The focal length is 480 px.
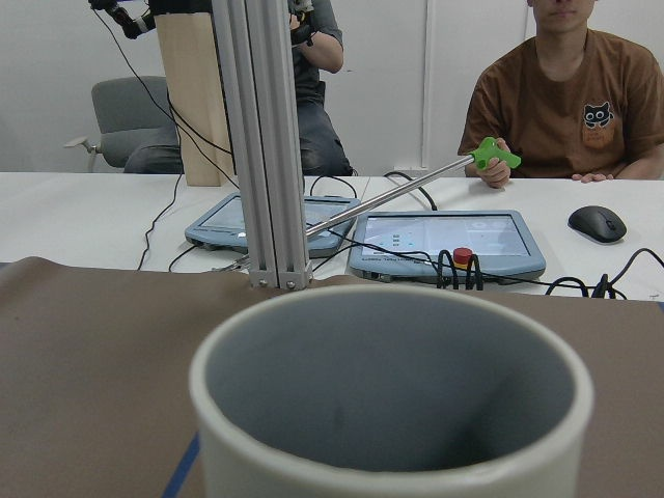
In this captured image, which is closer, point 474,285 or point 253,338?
point 253,338

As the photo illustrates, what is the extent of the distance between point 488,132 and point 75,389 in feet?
4.06

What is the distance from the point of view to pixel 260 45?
0.43 metres

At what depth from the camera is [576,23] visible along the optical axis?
1175 millimetres

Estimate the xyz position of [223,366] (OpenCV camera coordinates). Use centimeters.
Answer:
(-2.8, 3.1, 12.4)

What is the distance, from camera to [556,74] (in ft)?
4.16

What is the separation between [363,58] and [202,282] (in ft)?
6.28

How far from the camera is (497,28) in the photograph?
6.880 ft

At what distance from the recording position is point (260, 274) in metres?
0.54

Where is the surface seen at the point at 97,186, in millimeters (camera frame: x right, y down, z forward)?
(-627, -163, 1274)

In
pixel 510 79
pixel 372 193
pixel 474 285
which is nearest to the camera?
pixel 474 285

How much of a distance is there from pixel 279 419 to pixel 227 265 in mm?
706

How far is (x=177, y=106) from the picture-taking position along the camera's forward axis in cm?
114.0

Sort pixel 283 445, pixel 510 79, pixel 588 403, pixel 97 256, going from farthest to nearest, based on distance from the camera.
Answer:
pixel 510 79 → pixel 97 256 → pixel 283 445 → pixel 588 403

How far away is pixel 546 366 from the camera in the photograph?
12.2 cm

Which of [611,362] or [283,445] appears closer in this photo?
[283,445]

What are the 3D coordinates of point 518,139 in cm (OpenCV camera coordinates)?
(51.5, -30.0, 133.5)

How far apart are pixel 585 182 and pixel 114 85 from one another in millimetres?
2146

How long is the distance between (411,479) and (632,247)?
2.895ft

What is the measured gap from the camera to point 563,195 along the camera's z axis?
1.03 meters

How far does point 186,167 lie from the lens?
3.948ft

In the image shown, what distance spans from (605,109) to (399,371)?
1.35 m

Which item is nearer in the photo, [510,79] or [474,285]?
[474,285]
